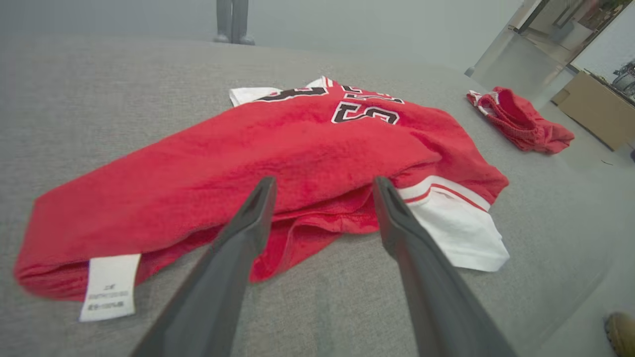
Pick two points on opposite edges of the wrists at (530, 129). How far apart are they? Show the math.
Real size: about 17.3 cm
Edge pixels: (481, 94), (560, 151)
Size in pixels = sqrt((560 - 481)^2 + (151 - 94)^2) = 97 px
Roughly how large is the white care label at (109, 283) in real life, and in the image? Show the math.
Real size: about 3.2 cm
Edge pixels: (106, 319), (113, 256)
Size in pixels = sqrt((113 - 106)^2 + (319 - 256)^2) = 63 px
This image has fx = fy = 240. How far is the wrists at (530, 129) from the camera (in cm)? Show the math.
Depth = focal length * real size / size in pixels = 240 * 17.3 / 97 = 42.8 cm
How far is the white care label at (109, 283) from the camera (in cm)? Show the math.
Depth = focal length * real size / size in pixels = 240 * 3.2 / 63 = 12.2 cm
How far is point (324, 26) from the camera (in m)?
0.692
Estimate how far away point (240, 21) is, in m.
0.612
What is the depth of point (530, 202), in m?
0.321
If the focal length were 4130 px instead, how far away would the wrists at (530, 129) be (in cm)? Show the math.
Depth = focal length * real size / size in pixels = 4130 * 17.3 / 97 = 736.6 cm
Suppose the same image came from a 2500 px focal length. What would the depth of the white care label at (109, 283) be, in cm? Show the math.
Depth = focal length * real size / size in pixels = 2500 * 3.2 / 63 = 127.0 cm
